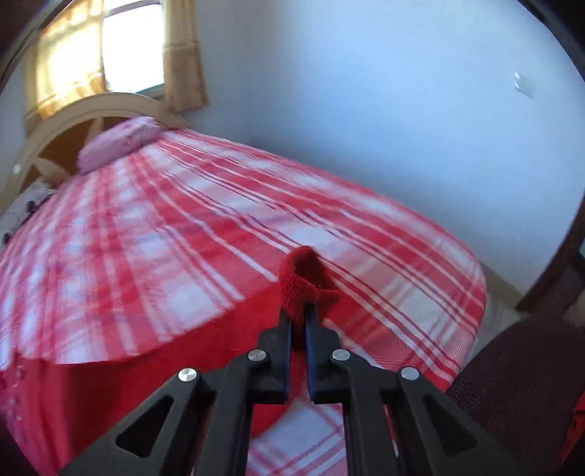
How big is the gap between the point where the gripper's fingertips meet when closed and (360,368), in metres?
0.07

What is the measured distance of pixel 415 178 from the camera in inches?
38.44

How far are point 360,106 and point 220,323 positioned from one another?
4.013 feet

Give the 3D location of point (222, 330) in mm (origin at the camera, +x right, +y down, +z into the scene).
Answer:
(-68, 73, 195)

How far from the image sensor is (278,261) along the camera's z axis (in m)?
0.27

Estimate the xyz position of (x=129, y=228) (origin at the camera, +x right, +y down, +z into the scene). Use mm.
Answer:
(-330, -49, 360)

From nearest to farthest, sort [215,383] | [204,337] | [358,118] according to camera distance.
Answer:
[215,383] → [204,337] → [358,118]

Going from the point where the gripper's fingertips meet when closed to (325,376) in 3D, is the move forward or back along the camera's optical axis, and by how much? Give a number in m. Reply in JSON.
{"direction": "back", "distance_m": 0.060}

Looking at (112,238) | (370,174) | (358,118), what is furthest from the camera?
(370,174)

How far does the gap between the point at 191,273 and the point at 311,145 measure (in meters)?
1.37

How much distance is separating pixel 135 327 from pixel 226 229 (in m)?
0.19

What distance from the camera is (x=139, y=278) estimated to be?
258 millimetres

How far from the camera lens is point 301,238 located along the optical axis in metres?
0.30

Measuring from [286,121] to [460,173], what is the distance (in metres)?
1.20

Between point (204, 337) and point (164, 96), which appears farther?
point (164, 96)

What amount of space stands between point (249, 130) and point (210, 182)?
5.247 ft

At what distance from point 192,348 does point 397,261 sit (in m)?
0.26

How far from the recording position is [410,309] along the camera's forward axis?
0.22m

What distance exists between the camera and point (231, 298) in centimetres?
22.6

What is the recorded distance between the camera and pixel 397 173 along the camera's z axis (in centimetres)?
103.7

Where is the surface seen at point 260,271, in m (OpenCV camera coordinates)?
(-0.039, 0.022, 0.255)

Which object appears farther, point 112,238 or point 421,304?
point 112,238

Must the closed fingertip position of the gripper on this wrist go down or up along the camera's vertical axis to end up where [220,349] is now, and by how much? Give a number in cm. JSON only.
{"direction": "down", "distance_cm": 4.9}

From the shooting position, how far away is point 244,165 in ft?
1.83

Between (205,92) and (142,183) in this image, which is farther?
(205,92)

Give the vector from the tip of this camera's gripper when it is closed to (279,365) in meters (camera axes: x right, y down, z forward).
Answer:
(-0.007, 0.005, -0.055)

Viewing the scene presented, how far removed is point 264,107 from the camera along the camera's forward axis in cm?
149.9
